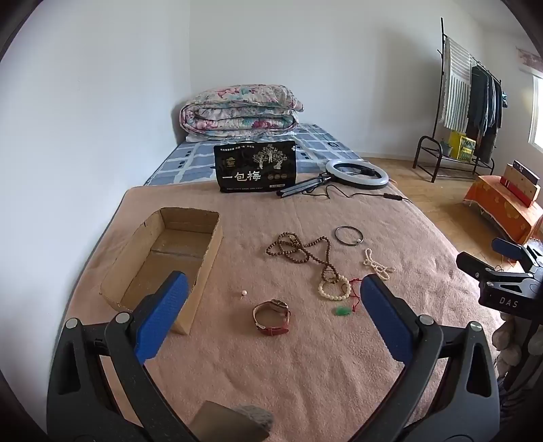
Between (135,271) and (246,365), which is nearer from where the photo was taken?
(246,365)

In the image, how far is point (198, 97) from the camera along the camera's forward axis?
3.343ft

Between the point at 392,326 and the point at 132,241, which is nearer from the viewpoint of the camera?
the point at 392,326

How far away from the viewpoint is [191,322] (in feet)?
0.94

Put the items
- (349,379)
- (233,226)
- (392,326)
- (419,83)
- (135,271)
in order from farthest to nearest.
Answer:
1. (419,83)
2. (233,226)
3. (135,271)
4. (349,379)
5. (392,326)

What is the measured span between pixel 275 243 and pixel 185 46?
5.182 feet

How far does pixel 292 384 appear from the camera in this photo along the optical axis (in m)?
0.22

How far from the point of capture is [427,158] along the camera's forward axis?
186.4 centimetres

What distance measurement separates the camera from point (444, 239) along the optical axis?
450 mm

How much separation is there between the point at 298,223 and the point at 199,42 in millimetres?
1626

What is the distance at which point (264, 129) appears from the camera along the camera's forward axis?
1203 mm

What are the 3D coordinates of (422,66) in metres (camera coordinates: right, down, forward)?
(1.556, -1.529, 1.328)

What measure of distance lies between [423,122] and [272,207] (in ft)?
7.33

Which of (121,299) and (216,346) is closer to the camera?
(216,346)

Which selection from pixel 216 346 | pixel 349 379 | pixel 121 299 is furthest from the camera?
pixel 121 299

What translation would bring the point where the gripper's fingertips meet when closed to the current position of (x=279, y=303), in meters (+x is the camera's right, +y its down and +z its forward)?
(0.012, 0.105, 0.180)

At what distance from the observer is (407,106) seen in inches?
62.95

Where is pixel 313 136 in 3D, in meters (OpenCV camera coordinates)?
(0.273, -0.515, 1.300)

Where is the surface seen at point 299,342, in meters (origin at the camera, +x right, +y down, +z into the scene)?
(0.041, 0.192, 0.272)

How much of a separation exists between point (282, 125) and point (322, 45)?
90.4cm

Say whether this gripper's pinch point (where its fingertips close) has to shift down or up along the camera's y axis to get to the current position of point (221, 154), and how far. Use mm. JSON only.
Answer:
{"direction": "up", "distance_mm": 206}

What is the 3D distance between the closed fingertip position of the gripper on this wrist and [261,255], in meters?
0.30

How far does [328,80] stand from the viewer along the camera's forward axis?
1454mm

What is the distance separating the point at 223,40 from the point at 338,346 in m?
1.85

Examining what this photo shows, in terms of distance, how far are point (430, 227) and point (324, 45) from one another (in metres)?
1.63

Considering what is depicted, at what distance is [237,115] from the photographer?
1.13 m

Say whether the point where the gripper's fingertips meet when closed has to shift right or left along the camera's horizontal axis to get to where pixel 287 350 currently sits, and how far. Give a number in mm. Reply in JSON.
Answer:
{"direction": "right", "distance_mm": 22}
